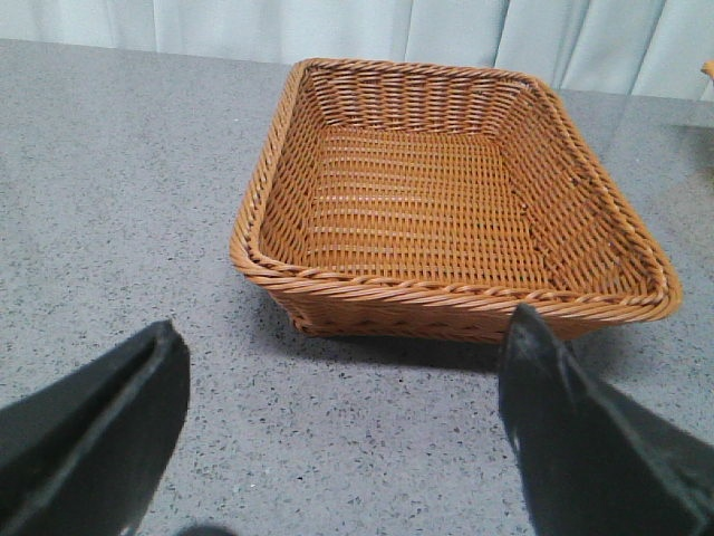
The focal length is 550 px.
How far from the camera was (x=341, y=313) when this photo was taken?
0.296m

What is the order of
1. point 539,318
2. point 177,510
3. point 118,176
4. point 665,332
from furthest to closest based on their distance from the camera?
point 118,176, point 665,332, point 177,510, point 539,318

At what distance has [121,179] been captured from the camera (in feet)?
1.484

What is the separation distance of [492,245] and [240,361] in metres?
0.202

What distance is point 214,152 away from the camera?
0.503 metres

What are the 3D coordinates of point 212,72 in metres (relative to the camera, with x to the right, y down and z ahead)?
(-0.176, -0.206, 0.664)

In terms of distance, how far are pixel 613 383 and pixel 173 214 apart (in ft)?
1.054

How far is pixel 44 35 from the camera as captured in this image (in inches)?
27.34

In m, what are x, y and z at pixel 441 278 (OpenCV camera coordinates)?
(0.056, 0.024, 0.369)

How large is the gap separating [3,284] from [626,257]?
37.9 cm

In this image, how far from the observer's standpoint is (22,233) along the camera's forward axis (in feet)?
1.260

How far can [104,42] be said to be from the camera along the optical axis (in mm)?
701

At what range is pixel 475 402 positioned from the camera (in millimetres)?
299

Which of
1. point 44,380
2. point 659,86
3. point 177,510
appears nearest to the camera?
point 177,510

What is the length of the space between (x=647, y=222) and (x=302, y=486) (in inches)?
14.47

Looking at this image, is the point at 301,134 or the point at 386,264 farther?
the point at 301,134

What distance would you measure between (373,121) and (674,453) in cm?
50.1

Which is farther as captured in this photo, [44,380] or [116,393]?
[44,380]

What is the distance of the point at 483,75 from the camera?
530 mm

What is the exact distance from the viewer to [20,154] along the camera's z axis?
1.544ft

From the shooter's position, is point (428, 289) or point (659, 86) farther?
point (659, 86)

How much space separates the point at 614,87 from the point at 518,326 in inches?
28.74

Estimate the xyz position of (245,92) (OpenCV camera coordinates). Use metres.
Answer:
(-0.127, -0.171, 0.622)
